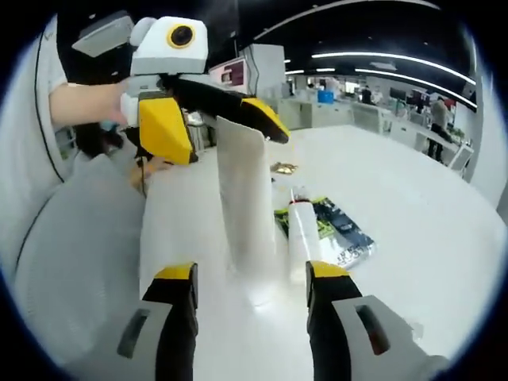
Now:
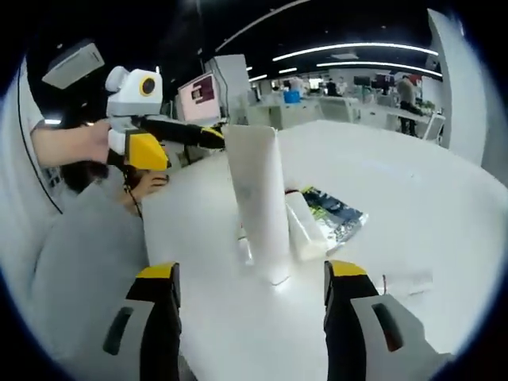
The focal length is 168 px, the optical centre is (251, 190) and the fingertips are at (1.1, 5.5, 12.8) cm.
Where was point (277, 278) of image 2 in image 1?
[259, 297]
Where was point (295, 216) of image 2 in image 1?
[301, 230]
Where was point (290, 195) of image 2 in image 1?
[300, 205]
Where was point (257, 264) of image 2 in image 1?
[241, 274]
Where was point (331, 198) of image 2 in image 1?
[344, 215]
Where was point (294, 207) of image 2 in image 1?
[302, 219]
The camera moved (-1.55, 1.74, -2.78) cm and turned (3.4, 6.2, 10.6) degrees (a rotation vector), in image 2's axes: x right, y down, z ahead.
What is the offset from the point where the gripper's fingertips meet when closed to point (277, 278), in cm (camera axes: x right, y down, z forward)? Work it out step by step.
Same point in image 1: (259, 297)
Lens distortion: too large to triangulate
Estimated depth ≈ 15.6 cm
Right of the camera ≈ 2.7 cm
Down from the camera ≈ 9.0 cm
Offset = (right, down, depth) - fingertips = (2.7, 9.0, 15.6) - (1.1, 5.5, 12.8) = (1.6, 3.5, 2.8) cm
Between the fingers? no
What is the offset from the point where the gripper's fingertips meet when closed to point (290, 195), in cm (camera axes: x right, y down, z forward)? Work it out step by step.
Same point in image 1: (300, 205)
Lens distortion: small
With the camera's turn undone = (300, 205) rotated by (-3.4, -6.2, -10.6) degrees = (284, 207)
Shift in y = 207 - 195 = 12 px
Pixels from centre = 207 - 190 = 17 px
Depth = (focal length · move down - pixels from centre · move ahead) / shift = (168 · 1.74 - 17 · (-2.78)) / 12 = (292.32 - (-47.26)) / 12 = 339.58 / 12 = 28.3 cm
Right of the camera ≈ 6.7 cm
Down from the camera ≈ 0.8 cm
Offset = (right, down, depth) - fingertips = (6.7, 0.8, 28.3) - (1.1, 5.5, 12.8) = (5.6, -4.7, 15.5) cm
Between the fingers? no
